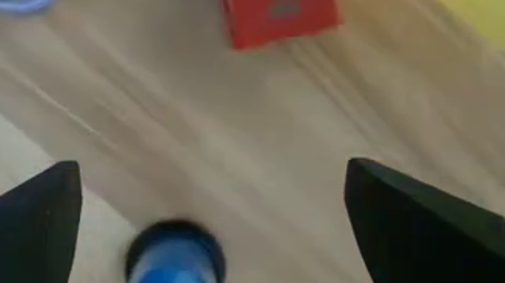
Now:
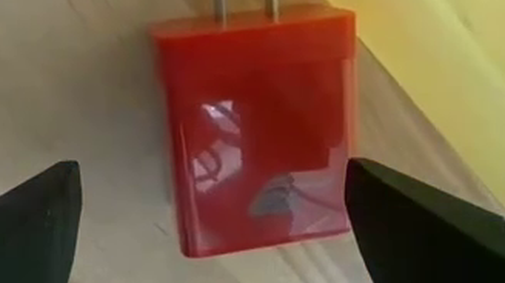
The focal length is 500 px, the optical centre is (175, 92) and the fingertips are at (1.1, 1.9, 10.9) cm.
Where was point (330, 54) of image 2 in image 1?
out of view
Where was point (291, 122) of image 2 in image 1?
out of view
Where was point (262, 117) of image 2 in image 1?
out of view
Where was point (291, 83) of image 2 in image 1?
out of view
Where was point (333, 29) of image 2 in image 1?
out of view
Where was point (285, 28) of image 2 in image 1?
out of view
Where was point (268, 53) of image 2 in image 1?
out of view
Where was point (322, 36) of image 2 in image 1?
out of view
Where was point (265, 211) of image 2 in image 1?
[280, 16]
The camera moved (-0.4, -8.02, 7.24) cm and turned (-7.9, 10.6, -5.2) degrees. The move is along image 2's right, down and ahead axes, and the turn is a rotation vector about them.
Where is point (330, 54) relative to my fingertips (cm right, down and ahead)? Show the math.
Match in image 1: out of view, so can't triangulate
Depth by eye ≈ 10.7 cm
Right of the camera = (x - centre x) · depth / focal length = (330 - 175) · 10.7 / 500 = 3.3 cm
Down from the camera = (y - centre y) · depth / focal length = (54 - 92) · 10.7 / 500 = -0.8 cm
Offset = (right, down, depth) - fingertips = (3.3, -0.8, 10.7) - (1.1, 1.9, 10.9) = (2.2, -2.7, -0.2) cm
Would the fingertips close on that exact spot? no
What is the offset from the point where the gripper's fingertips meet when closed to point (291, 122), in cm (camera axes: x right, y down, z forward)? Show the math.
Match in image 1: out of view, so can't triangulate
Depth by eye ≈ 11.0 cm
Right of the camera = (x - centre x) · depth / focal length = (291 - 175) · 11.0 / 500 = 2.6 cm
Down from the camera = (y - centre y) · depth / focal length = (122 - 92) · 11.0 / 500 = 0.7 cm
Offset = (right, down, depth) - fingertips = (2.6, 0.7, 11.0) - (1.1, 1.9, 10.9) = (1.5, -1.2, 0.1) cm
Would the fingertips close on that exact spot? maybe
